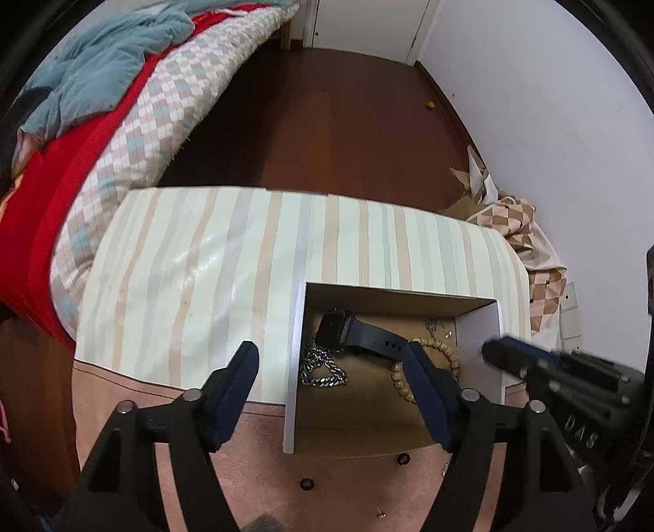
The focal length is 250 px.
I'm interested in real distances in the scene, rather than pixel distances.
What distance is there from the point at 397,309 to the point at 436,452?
0.538 feet

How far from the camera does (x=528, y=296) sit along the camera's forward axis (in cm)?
27.3

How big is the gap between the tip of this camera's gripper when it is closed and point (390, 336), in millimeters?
68

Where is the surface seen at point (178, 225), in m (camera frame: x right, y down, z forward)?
(-0.168, -0.058, 0.239)

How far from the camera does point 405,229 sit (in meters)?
0.279

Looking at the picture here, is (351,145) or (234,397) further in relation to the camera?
(351,145)

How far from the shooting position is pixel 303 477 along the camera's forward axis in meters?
0.176

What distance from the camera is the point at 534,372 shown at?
0.086 m

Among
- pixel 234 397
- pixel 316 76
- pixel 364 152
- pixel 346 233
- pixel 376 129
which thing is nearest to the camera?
pixel 234 397

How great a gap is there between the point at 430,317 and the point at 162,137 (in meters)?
0.467

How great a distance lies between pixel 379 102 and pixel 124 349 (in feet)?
4.790

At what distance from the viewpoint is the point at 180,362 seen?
0.194 metres

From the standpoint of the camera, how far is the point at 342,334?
0.600 ft

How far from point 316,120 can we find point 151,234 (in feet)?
3.243

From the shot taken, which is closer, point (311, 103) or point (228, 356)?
point (228, 356)

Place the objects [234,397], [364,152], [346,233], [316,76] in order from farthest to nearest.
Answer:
1. [316,76]
2. [364,152]
3. [346,233]
4. [234,397]

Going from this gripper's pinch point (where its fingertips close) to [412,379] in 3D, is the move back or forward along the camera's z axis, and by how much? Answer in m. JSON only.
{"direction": "back", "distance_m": 0.031}

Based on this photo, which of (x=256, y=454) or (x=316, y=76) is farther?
(x=316, y=76)

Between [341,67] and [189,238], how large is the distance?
169.2cm

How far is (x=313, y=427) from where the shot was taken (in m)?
0.195

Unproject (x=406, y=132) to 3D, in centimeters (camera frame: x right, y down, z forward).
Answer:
(37.7, -70.9, 103.5)

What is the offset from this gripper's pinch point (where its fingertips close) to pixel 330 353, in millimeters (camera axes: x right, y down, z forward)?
(1, 33, 86)

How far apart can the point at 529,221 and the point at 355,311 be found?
645 mm

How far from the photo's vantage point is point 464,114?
1025mm

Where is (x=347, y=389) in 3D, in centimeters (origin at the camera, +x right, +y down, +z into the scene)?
(1.7, 10.1, 21.1)

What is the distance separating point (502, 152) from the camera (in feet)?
2.647

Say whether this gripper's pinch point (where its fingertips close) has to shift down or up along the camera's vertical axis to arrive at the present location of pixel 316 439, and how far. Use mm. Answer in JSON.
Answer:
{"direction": "down", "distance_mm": 92}
